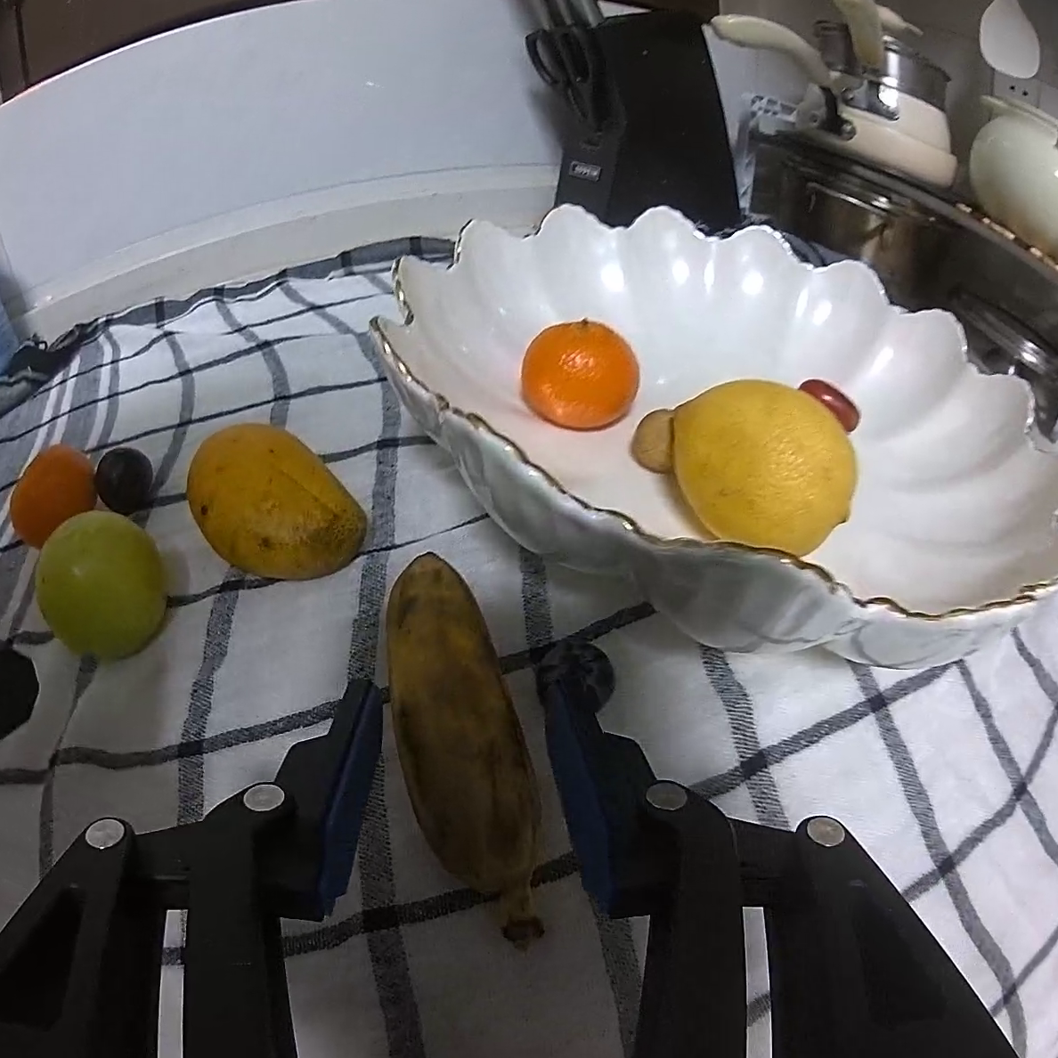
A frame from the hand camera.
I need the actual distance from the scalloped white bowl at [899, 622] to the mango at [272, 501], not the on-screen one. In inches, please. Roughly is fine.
~7 in
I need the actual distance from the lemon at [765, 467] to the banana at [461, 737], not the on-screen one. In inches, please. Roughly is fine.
~4 in
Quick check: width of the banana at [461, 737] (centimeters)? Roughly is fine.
Probably around 3 cm.
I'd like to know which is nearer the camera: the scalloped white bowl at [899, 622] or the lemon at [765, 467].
Should be the scalloped white bowl.
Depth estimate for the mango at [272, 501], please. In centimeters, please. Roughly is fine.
It's roughly 17 cm from the lens.
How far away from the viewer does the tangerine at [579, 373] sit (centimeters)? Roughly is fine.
I'd say 20 cm.
